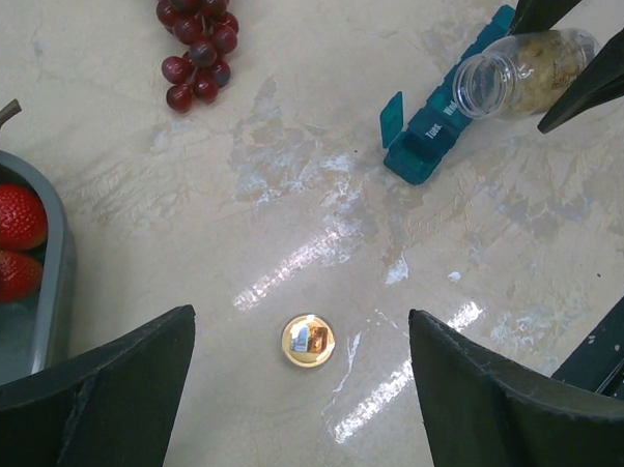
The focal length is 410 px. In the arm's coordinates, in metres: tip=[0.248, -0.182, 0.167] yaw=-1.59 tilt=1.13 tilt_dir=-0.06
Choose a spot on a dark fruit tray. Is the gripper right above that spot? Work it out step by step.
Dark fruit tray: pixel (22, 345)
Where the gripper would land: (291, 342)
Gap right in the picture ~ -0.182 m
Gap up in the picture ~ -0.002 m
Picture right, in the arm's axes = (cos(yaw), sin(yaw)) = (cos(-1.59), sin(-1.59)) = (-0.019, -1.000)
Picture up, in the arm's axes = (-sin(yaw), cos(yaw)) = (1.000, -0.019)
Move = gap right * picture right + gap up * picture up = -0.182 * (-0.019, -1.000) + (-0.002) * (1.000, -0.019) = (0.001, 0.182) m
Target = tip + move = (0.248, -0.182) + (0.001, 0.182) = (0.249, 0.000) m
Length of the move = sqrt(0.001**2 + 0.182**2) = 0.182 m
Lined up (within 0.02 m)? 0.182 >= 0.02, so no
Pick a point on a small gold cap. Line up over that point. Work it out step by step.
Small gold cap: pixel (308, 338)
Where the gripper would land: (291, 342)
Gap right in the picture ~ 0.012 m
Gap up in the picture ~ 0.003 m
Picture right, in the arm's axes = (cos(yaw), sin(yaw)) = (cos(-1.59), sin(-1.59)) = (-0.019, -1.000)
Picture up, in the arm's axes = (-sin(yaw), cos(yaw)) = (1.000, -0.019)
Move = gap right * picture right + gap up * picture up = 0.012 * (-0.019, -1.000) + 0.003 * (1.000, -0.019) = (0.003, -0.012) m
Target = tip + move = (0.248, -0.182) + (0.003, -0.012) = (0.251, -0.194) m
Length of the move = sqrt(0.003**2 + (-0.012)**2) = 0.012 m
Already lined up (within 0.02 m)? 0.012 < 0.02, so yes
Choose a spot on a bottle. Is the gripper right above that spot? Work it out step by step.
Bottle: pixel (521, 74)
Where the gripper would land: (291, 342)
Gap right in the picture ~ 0.127 m
Gap up in the picture ~ 0.144 m
Picture right, in the arm's axes = (cos(yaw), sin(yaw)) = (cos(-1.59), sin(-1.59)) = (-0.019, -1.000)
Picture up, in the arm's axes = (-sin(yaw), cos(yaw)) = (1.000, -0.019)
Move = gap right * picture right + gap up * picture up = 0.127 * (-0.019, -1.000) + 0.144 * (1.000, -0.019) = (0.142, -0.130) m
Target = tip + move = (0.248, -0.182) + (0.142, -0.130) = (0.390, -0.312) m
Length of the move = sqrt(0.142**2 + (-0.130)**2) = 0.193 m
Lined up (within 0.02 m)? 0.193 >= 0.02, so no
